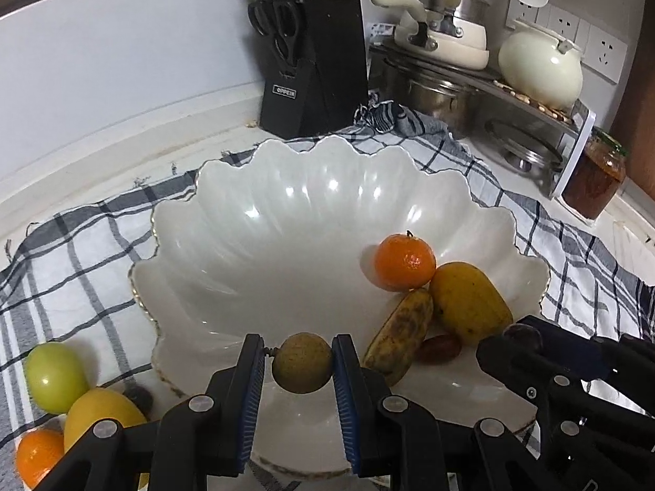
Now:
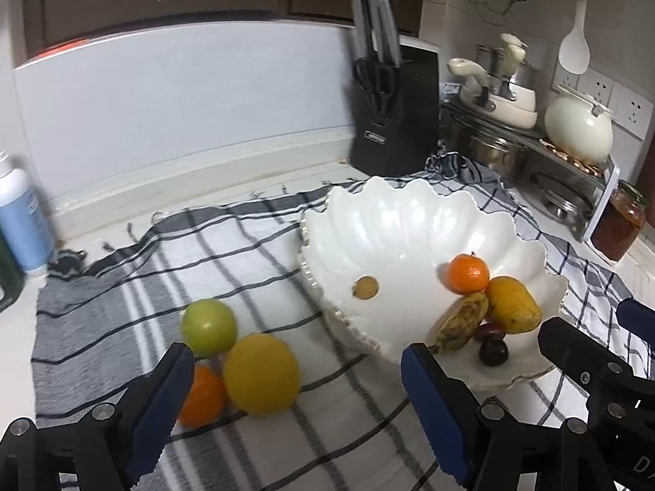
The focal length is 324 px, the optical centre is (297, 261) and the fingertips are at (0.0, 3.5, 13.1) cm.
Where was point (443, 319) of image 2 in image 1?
[369, 341]
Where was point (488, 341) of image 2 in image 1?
[437, 363]
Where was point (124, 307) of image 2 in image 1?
out of view
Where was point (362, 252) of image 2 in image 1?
[256, 241]
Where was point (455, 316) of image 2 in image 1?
[386, 336]
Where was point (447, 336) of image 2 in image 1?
[377, 370]
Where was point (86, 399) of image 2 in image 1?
out of view
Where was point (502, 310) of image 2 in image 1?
[454, 315]
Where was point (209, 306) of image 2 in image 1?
[47, 355]
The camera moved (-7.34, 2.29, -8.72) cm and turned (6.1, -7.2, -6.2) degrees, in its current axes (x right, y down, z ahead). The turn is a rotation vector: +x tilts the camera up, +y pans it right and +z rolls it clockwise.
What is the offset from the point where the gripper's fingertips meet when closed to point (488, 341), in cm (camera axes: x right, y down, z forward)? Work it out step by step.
In image 1: (437, 363)
Lens distortion: significant, but it mostly cancels in the depth
Corrected for the turn = (437, 363) rotated by (-6.1, 7.2, 6.2) degrees = (481, 429)
Disparity in y = 429 - 341 = 88 px
Pixels from centre = 429 - 261 = 168 px
Depth = (focal length * move down - pixels from centre * move ahead) / disparity = (324 * 2.29 - 168 * (-8.72)) / 88 = (741.96 - (-1464.96)) / 88 = 2206.92 / 88 = 25.1 cm
Right of the camera: about 17.4 cm
Down from the camera: about 7.2 cm
From the fingertips = (right, down, depth) - fingertips = (17.4, 7.2, 25.1) - (0.0, 3.5, 13.1) = (17.4, 3.7, 12.0) cm
Between the fingers? no
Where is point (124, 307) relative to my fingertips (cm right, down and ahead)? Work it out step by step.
In image 1: out of view, so can't triangulate
Depth by eye: about 29.5 cm
Right of the camera: about -17.7 cm
Down from the camera: about 4.6 cm
From the fingertips = (right, down, depth) - fingertips = (-17.7, 4.6, 29.5) - (0.0, 3.5, 13.1) = (-17.7, 1.1, 16.4) cm
Between the fingers? no
